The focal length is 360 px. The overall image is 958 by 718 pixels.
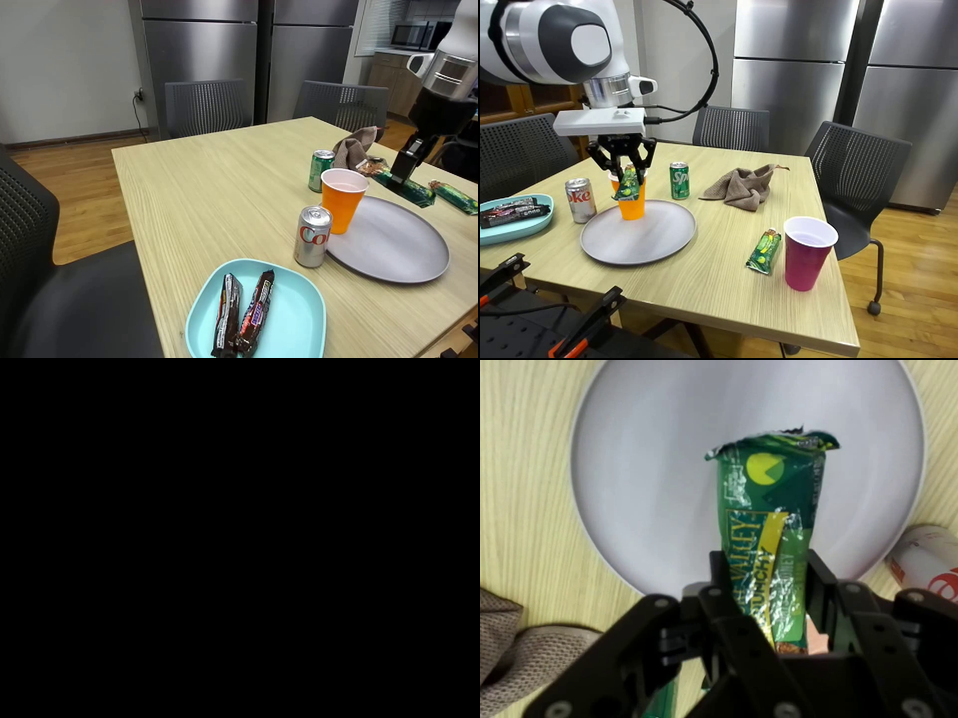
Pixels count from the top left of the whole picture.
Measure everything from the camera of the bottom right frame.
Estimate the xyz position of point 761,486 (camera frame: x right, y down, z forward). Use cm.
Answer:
(1.6, -2.1, 14.3)

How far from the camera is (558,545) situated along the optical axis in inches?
12.76

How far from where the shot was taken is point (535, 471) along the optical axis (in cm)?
28.9

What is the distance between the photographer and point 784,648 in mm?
166

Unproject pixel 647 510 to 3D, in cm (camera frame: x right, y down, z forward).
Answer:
(-6.0, -2.4, 30.2)

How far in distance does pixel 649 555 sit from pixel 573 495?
8.3cm

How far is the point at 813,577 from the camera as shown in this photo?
0.496ft

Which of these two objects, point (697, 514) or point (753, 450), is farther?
point (697, 514)

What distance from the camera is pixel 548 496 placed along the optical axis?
0.300m

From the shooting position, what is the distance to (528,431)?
0.897 feet

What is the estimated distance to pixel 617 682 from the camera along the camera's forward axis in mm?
85

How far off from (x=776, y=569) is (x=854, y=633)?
0.058 m

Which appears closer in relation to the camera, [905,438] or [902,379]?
[902,379]

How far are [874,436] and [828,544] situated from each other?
9.3cm

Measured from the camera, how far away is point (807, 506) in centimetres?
14.7

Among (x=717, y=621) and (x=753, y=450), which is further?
(x=753, y=450)

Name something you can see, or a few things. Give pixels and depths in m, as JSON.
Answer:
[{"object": "green plastic-wrapped rectangular bar", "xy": [768, 539], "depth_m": 0.150}]

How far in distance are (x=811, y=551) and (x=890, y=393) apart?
15.3cm
